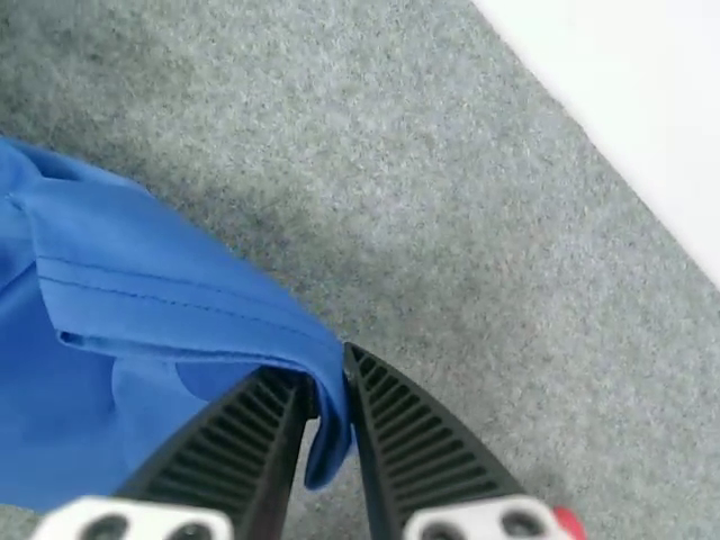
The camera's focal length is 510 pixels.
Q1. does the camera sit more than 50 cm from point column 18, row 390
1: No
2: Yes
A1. 1: No

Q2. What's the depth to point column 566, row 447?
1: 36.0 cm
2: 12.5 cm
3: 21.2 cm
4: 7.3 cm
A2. 1: 36.0 cm

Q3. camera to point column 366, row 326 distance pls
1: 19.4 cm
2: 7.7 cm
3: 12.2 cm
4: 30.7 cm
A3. 4: 30.7 cm

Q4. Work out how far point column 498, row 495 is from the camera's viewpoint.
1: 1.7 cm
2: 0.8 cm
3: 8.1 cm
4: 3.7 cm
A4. 3: 8.1 cm

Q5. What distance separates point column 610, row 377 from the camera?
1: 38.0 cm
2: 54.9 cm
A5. 1: 38.0 cm

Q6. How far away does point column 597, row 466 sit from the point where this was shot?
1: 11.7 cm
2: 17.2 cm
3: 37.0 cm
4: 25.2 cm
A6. 3: 37.0 cm

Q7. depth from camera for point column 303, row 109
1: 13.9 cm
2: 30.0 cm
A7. 2: 30.0 cm

